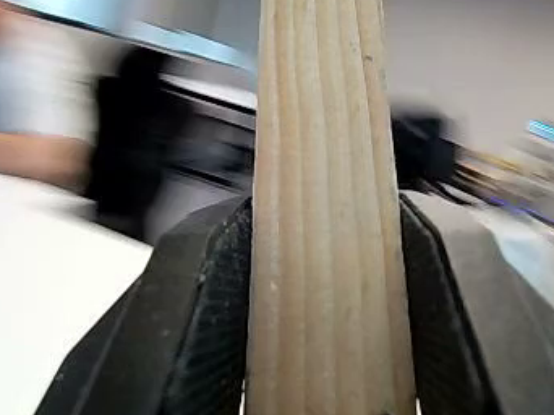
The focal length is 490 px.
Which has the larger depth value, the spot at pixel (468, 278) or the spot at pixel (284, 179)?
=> The spot at pixel (284, 179) is the farther one.
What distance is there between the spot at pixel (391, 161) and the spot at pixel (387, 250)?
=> It comes to 17 mm.
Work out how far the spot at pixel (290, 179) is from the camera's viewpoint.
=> About 90 mm from the camera.
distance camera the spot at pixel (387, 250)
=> Close to 84 mm.
